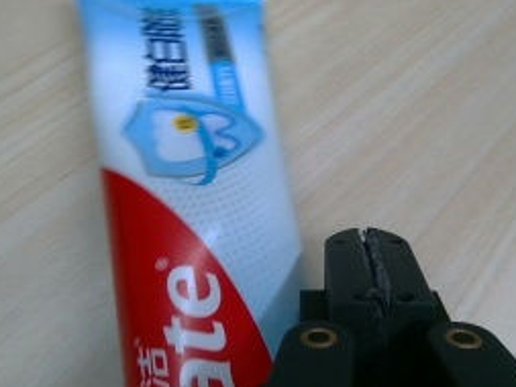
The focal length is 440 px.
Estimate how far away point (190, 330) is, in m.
0.10
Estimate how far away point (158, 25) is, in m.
0.12
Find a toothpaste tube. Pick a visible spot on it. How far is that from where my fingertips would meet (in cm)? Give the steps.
Where the fingertips would meet: at (362, 265), depth ~ 11.4 cm
Toothpaste tube: at (202, 223), depth ~ 10.3 cm
Ahead = object depth - fingertip depth = 10.3 - 11.4 = -1.1 cm
Right of the fingertips ~ -3.8 cm
Down from the fingertips ~ -1.1 cm
Straight-line distance = sqrt(ahead**2 + right**2 + down**2) = sqrt((-1.1)**2 + (-3.8)**2 + (-1.1)**2) = 4.1 cm
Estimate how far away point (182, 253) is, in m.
0.10
